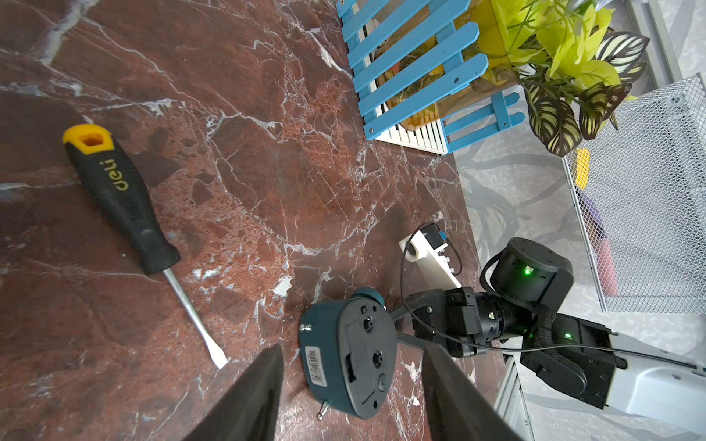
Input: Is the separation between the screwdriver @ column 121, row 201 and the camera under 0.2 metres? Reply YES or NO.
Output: YES
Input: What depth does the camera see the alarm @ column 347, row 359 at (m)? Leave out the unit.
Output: 0.193
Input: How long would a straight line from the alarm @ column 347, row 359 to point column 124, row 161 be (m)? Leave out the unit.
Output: 0.193
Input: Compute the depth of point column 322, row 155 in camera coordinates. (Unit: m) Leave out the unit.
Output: 0.298
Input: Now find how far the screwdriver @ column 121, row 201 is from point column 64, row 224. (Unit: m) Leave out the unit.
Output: 0.033
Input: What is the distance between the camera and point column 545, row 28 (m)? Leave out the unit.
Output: 0.282
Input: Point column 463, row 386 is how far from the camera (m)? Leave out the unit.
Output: 0.070
